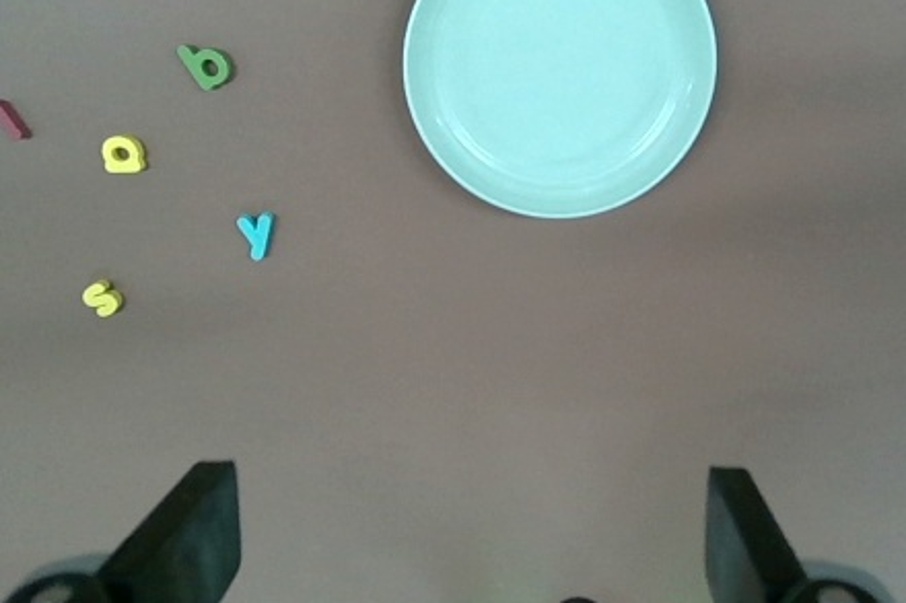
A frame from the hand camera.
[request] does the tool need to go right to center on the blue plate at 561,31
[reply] Yes
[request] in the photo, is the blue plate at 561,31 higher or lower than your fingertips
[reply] Higher
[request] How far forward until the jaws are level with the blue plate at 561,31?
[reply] 37.2 centimetres
